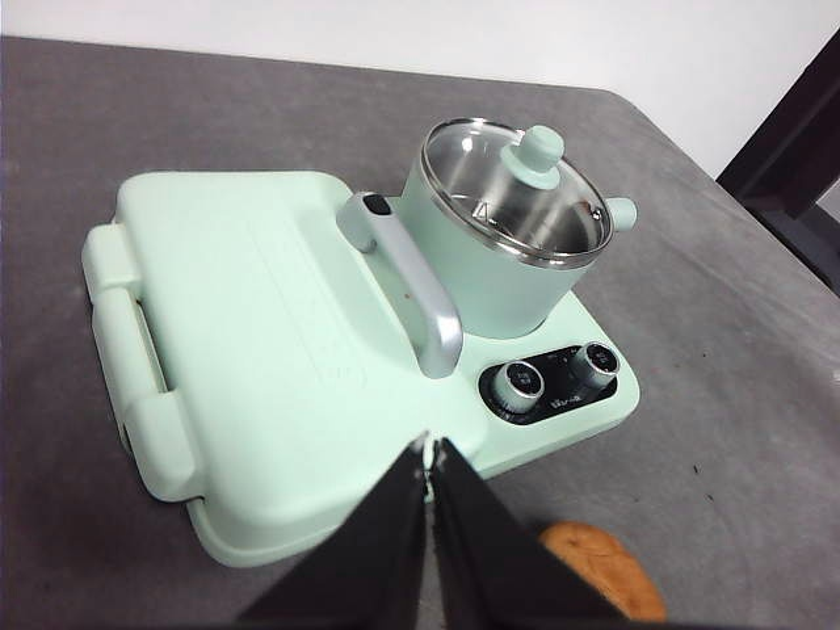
Is the gripper to the left of the pot at column 515, row 192 in the image? yes
Tell me whether the jaws would still fall short of the pot at column 515, row 192 once pushed 7 inches along their axis. yes
